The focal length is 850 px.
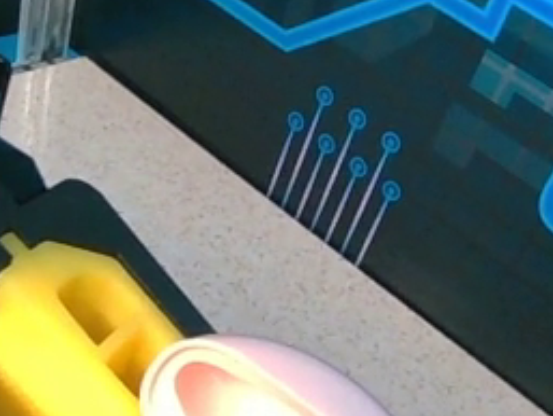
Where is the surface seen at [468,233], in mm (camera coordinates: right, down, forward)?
(156, 21, 678)

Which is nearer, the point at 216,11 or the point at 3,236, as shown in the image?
the point at 3,236

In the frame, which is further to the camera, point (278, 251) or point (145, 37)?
point (145, 37)

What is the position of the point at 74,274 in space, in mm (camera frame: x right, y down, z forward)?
(-29, 9, 123)

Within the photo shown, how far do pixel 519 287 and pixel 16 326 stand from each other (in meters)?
0.59

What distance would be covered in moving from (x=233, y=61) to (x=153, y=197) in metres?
0.14

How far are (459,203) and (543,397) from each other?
174mm

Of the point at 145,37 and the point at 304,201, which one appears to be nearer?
the point at 304,201

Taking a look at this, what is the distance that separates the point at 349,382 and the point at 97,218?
47 mm

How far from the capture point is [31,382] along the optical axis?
0.397 ft

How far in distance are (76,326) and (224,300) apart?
1.858ft

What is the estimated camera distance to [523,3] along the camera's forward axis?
0.59 metres

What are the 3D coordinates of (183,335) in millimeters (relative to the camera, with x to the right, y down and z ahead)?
(-14, 19, 130)

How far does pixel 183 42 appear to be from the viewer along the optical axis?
0.81m

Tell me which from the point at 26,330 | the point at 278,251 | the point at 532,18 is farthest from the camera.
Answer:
the point at 278,251

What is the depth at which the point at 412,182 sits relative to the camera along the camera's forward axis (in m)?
0.70

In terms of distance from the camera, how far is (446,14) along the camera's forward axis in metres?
0.63

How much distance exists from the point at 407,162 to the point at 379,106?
0.170 feet

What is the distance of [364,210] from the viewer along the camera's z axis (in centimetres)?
73.7

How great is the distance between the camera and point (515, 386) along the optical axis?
2.281 feet

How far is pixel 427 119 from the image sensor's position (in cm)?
66.9

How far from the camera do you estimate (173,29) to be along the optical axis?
0.82 meters

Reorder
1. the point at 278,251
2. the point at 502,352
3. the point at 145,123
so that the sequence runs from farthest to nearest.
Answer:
the point at 145,123, the point at 278,251, the point at 502,352
